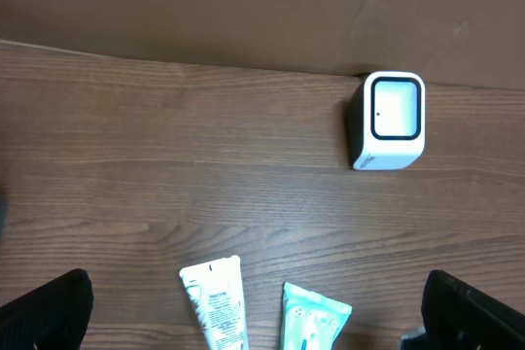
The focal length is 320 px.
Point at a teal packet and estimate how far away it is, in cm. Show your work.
Location: (316, 315)
Edges: (283, 316), (347, 319)
Span in pixels = √((347 - 283)² + (319 - 316)²) = 64 px
Real span ≈ 8.2 cm
Depth = focal length × real span / span in pixels = 320 × 8.2 / 64 = 41.0 cm
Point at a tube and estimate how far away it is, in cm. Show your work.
Location: (210, 278)
Edges: (194, 307), (243, 302)
Span in pixels = √((243 - 194)² + (307 - 302)²) = 49 px
Real span ≈ 5.9 cm
Depth = focal length × real span / span in pixels = 320 × 5.9 / 49 = 38.5 cm
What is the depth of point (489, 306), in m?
0.068
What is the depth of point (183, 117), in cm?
47.1
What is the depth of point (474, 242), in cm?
46.8
